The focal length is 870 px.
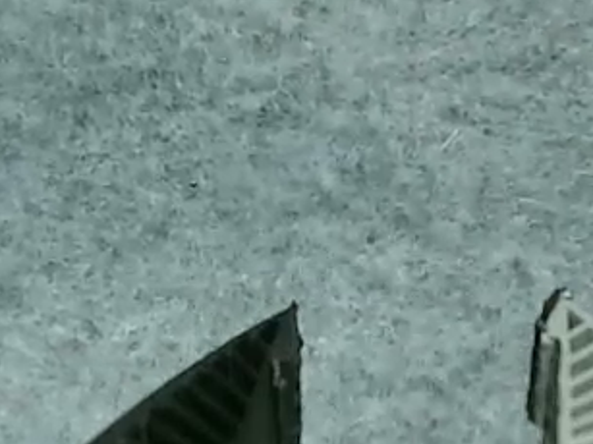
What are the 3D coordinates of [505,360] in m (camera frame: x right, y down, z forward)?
(0.037, 0.024, 0.153)

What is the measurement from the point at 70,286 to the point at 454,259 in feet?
0.226

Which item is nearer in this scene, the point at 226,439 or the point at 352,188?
the point at 226,439

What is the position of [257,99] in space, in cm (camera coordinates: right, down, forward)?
(-0.7, -2.2, 15.4)

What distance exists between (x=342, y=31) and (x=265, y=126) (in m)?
0.021

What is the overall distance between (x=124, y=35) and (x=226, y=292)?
0.049m

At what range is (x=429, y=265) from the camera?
15.3 centimetres

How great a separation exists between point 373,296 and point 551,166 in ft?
0.126

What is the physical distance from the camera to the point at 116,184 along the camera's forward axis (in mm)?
157

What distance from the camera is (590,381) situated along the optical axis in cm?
10.8

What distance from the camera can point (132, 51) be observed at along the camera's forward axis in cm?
15.6

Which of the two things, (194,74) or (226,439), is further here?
(194,74)

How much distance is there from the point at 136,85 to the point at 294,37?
29 millimetres

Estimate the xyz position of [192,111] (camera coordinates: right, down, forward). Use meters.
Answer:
(-0.018, -0.020, 0.155)

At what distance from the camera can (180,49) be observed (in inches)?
6.10

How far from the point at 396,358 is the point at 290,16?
0.207 feet

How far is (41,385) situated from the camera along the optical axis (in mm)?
161

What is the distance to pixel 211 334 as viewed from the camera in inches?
6.21

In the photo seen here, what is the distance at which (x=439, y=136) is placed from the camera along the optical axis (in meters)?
0.151

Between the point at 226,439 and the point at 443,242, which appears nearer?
the point at 226,439

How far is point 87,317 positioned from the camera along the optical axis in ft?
0.523
